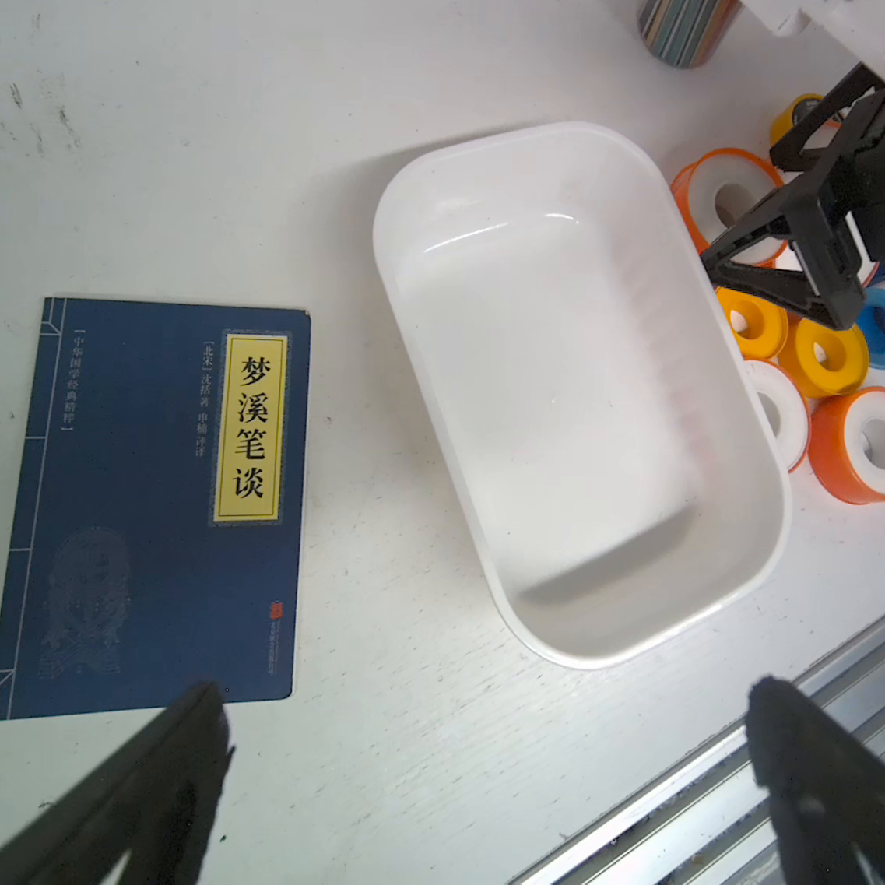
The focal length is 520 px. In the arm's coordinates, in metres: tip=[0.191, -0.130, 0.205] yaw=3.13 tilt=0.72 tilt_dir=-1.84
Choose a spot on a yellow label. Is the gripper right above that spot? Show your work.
Yellow label: pixel (249, 461)
Where the gripper would land: (424, 598)
Error right in the picture ≈ -0.092 m
Error up in the picture ≈ 0.065 m
Picture right, in the arm's axes = (cos(yaw), sin(yaw)) = (cos(3.13), sin(3.13)) = (-1.000, 0.012)
Picture up, in the arm's axes = (-sin(yaw), cos(yaw)) = (-0.012, -1.000)
Move = error right * picture right + error up * picture up = -0.092 * (-1.000, 0.012) + 0.065 * (-0.012, -1.000) = (0.091, -0.066) m
Goal = tip + move = (0.191, -0.130) + (0.091, -0.066) = (0.282, -0.196) m
Length of the move = sqrt(0.091^2 + (-0.066)^2) = 0.112 m
Lined up (within 0.02 m)? 0.112 >= 0.02, so no
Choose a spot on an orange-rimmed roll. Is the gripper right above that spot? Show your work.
Orange-rimmed roll: pixel (872, 445)
Where the gripper would land: (424, 598)
Error right in the picture ≈ 0.291 m
Error up in the picture ≈ 0.084 m
Picture right, in the arm's axes = (cos(yaw), sin(yaw)) = (cos(3.13), sin(3.13)) = (-1.000, 0.012)
Picture up, in the arm's axes = (-sin(yaw), cos(yaw)) = (-0.012, -1.000)
Move = error right * picture right + error up * picture up = 0.291 * (-1.000, 0.012) + 0.084 * (-0.012, -1.000) = (-0.292, -0.081) m
Goal = tip + move = (0.191, -0.130) + (-0.292, -0.081) = (-0.101, -0.211) m
Length of the move = sqrt((-0.292)^2 + (-0.081)^2) = 0.303 m
Lined up (within 0.02 m)? 0.303 >= 0.02, so no
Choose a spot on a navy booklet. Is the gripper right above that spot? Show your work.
Navy booklet: pixel (150, 581)
Where the gripper would land: (424, 598)
Error right in the picture ≈ -0.130 m
Error up in the picture ≈ 0.010 m
Picture right, in the arm's axes = (cos(yaw), sin(yaw)) = (cos(3.13), sin(3.13)) = (-1.000, 0.012)
Picture up, in the arm's axes = (-sin(yaw), cos(yaw)) = (-0.012, -1.000)
Move = error right * picture right + error up * picture up = -0.130 * (-1.000, 0.012) + 0.010 * (-0.012, -1.000) = (0.130, -0.012) m
Goal = tip + move = (0.191, -0.130) + (0.130, -0.012) = (0.321, -0.142) m
Length of the move = sqrt(0.130^2 + (-0.012)^2) = 0.131 m
Lined up (within 0.02 m)? 0.131 >= 0.02, so no
